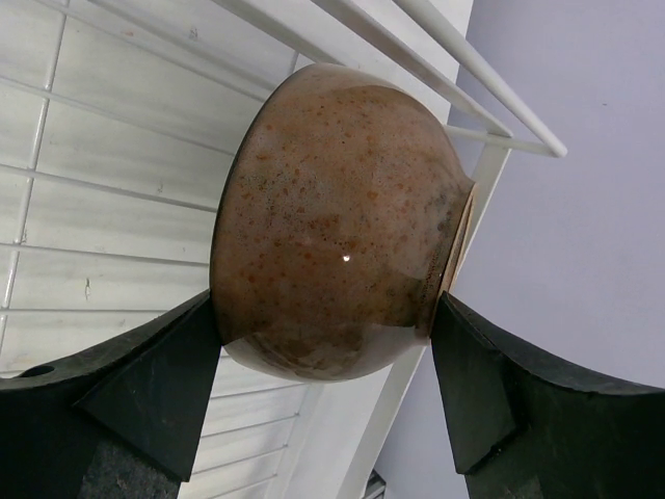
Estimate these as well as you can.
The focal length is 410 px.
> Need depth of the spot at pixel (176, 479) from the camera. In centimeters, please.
Approximately 10.4 cm.
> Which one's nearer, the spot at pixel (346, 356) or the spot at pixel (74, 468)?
The spot at pixel (74, 468).
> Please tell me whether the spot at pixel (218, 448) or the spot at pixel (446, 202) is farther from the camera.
The spot at pixel (218, 448).
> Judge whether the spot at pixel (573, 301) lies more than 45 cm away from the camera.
No.
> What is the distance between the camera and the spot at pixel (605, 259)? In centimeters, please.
Approximately 29.7 cm.
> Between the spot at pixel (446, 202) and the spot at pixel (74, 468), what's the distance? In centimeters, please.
Approximately 11.2 cm.
